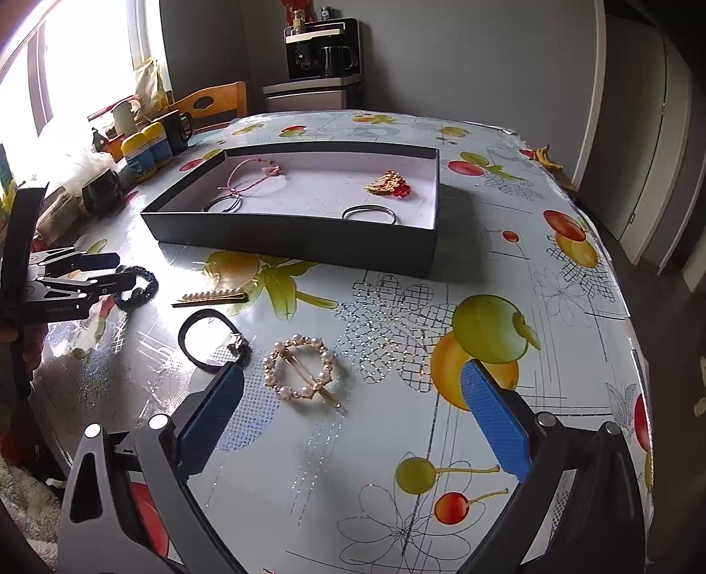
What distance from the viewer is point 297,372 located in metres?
0.14

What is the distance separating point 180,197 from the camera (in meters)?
0.27

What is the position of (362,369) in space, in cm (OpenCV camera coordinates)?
(0.7, 4.4, 14.5)

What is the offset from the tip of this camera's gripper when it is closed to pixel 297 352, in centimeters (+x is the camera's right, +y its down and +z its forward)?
(-3.2, 0.0, 2.5)

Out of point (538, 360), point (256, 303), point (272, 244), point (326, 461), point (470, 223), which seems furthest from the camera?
point (470, 223)

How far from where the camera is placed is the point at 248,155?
32.6cm

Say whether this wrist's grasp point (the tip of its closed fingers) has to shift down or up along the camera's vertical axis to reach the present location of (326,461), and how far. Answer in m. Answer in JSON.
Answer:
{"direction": "down", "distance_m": 0.046}

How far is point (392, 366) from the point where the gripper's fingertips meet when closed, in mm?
28

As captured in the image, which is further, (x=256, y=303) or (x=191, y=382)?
(x=256, y=303)

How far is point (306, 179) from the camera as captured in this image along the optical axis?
302 millimetres

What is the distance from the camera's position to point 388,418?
125 millimetres

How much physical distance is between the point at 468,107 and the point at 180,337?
4.972ft

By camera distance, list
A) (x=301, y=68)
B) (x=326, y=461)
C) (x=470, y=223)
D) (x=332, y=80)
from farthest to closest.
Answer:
(x=301, y=68), (x=332, y=80), (x=470, y=223), (x=326, y=461)

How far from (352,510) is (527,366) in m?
0.13

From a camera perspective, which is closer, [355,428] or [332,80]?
[355,428]

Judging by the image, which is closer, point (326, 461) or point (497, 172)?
point (326, 461)

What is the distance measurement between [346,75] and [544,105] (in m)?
1.04

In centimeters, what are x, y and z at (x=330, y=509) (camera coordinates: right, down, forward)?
(-0.9, 10.1, 9.4)

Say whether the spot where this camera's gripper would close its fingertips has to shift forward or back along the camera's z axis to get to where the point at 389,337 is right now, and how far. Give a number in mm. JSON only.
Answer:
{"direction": "forward", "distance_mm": 29}

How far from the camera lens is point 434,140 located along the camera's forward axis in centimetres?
40.6

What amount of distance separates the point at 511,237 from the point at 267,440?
0.25m

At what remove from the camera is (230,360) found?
152 mm

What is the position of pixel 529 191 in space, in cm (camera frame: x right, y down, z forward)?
(23.5, -12.8, 28.2)

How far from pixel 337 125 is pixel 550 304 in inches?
20.21

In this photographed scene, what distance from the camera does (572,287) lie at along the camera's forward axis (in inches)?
6.78

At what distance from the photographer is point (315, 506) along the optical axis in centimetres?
9.6

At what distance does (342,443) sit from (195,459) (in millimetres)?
74
